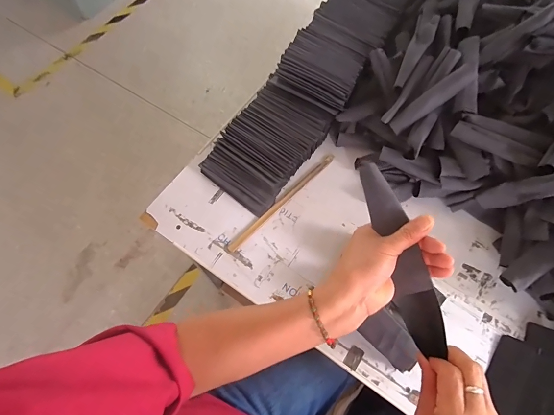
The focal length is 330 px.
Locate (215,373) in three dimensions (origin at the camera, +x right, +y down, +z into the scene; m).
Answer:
(-0.067, 0.180, 0.361)

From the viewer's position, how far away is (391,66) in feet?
2.02

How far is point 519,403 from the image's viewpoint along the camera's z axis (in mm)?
477

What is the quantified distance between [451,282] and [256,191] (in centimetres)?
37.3

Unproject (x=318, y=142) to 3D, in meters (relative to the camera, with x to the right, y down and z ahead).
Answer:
(0.082, -0.129, 0.648)

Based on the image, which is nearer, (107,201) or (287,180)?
(287,180)

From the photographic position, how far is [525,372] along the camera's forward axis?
0.49 metres

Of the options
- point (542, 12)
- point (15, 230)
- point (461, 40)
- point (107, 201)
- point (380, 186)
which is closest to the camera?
point (380, 186)

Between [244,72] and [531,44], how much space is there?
1.42 m

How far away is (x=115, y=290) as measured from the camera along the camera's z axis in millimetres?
1274

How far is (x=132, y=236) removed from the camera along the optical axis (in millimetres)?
1411

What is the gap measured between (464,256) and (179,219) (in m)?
0.51

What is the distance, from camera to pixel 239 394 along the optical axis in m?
0.53

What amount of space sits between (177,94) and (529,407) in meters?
1.86

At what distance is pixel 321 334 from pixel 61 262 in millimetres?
1380

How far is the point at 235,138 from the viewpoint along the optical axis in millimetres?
624

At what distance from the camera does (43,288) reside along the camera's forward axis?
1330 mm

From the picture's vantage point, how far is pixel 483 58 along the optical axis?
0.58m

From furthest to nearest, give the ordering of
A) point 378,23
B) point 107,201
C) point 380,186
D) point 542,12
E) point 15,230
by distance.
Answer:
point 15,230 → point 107,201 → point 378,23 → point 542,12 → point 380,186

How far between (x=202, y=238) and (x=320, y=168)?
0.854ft

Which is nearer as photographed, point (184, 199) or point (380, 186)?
point (380, 186)

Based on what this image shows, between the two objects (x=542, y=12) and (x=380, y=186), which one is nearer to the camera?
(x=380, y=186)

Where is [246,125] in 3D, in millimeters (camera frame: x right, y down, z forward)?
(-58, -159, 633)
